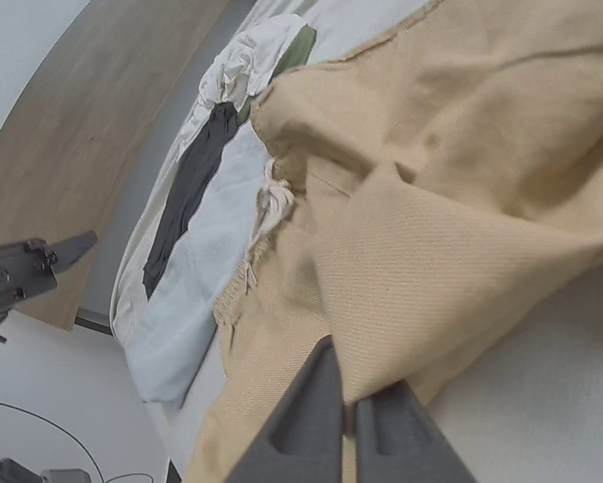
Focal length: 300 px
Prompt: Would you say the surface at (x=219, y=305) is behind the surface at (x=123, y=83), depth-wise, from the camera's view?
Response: No.

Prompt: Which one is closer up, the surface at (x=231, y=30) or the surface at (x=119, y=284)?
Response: surface at (x=119, y=284)

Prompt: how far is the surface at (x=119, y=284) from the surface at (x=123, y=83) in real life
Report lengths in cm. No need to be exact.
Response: 57

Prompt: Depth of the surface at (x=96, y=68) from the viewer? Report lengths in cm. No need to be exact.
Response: 73

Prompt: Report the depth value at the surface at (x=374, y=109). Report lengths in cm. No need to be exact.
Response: 22

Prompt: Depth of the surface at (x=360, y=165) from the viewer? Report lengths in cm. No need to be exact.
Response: 17

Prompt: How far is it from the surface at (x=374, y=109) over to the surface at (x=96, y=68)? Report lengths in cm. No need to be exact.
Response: 93

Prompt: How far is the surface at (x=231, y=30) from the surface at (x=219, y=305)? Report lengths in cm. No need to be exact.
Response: 110

